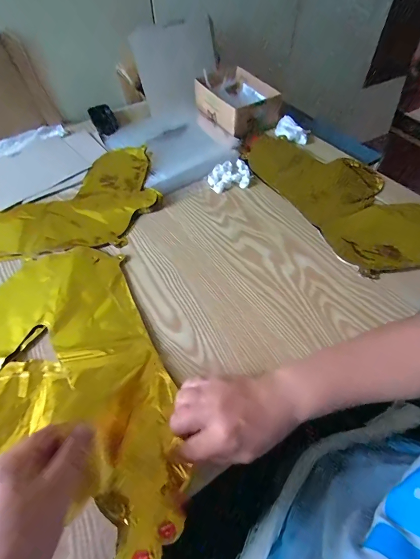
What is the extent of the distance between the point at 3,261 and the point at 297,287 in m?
0.470

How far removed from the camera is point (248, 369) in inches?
14.48

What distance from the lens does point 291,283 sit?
1.462ft

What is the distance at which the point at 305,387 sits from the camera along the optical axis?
0.297m

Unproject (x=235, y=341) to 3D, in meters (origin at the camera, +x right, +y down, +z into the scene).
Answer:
(0.033, 0.082, 0.395)

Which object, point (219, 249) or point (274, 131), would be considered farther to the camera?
point (274, 131)

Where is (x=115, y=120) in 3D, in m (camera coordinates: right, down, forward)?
(-0.249, -0.419, 0.781)

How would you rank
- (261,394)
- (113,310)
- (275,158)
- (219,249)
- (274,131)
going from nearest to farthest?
(261,394) → (113,310) → (219,249) → (275,158) → (274,131)

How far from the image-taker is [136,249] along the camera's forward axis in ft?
1.625

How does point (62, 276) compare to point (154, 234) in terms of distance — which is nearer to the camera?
point (62, 276)

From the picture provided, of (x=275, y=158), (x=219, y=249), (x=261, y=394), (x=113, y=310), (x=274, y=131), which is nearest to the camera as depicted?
(x=261, y=394)

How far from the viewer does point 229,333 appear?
40.2 cm

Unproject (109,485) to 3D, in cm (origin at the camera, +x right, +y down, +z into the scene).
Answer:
(-9.1, 18.8, 27.0)

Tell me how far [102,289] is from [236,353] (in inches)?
8.52

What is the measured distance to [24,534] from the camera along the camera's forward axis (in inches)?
8.19

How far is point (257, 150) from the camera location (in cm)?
63.3

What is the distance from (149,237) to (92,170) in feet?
0.754

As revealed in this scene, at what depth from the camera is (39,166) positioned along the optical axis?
2.087 ft

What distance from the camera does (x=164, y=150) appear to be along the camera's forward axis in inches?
25.43

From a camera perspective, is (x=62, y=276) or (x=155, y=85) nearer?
(x=62, y=276)

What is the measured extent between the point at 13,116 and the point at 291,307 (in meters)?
0.771

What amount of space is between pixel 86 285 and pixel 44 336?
9.0cm

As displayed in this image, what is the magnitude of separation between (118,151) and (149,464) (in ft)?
1.892
